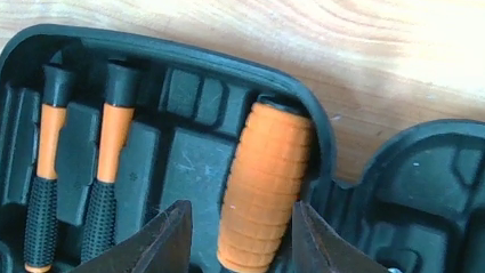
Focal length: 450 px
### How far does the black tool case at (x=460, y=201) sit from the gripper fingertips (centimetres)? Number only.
8.0

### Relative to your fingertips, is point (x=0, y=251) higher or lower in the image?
lower

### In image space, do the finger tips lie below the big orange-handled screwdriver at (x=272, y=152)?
yes

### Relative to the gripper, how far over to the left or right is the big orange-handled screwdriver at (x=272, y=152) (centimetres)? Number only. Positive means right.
+1.0

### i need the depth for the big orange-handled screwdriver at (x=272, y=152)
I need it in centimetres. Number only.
15.1

